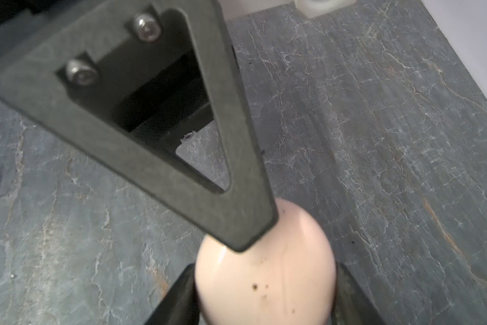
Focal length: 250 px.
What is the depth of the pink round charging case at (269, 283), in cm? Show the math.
Actual size ≈ 4.8 cm
Opposite edges: (204, 319), (332, 250)
Size in the image = √((332 − 204)² + (319 − 250)²) = 145 px
Depth = focal length × actual size ÷ size in the image = 250 × 4.8 ÷ 145 = 8.3 cm
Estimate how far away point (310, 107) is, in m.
0.299
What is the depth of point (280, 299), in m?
0.078
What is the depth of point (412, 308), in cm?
21.2
